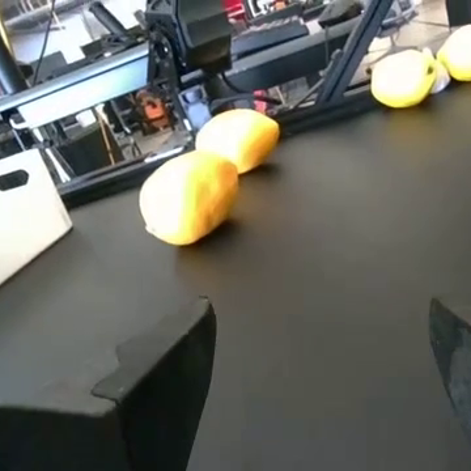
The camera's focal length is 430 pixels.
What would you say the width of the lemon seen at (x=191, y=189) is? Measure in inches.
3 inches

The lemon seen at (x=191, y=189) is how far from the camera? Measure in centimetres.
28 centimetres

